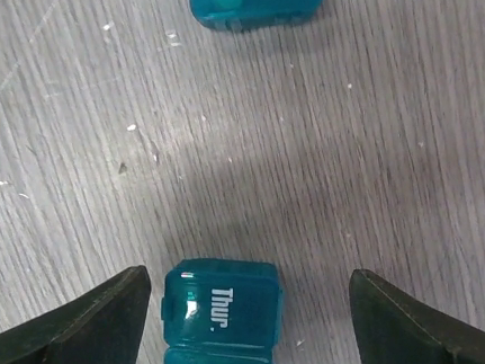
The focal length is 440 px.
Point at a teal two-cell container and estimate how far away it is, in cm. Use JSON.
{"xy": [221, 310], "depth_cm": 14.8}
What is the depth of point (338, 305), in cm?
17.2
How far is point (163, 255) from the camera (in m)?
0.169
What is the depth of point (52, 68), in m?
0.154
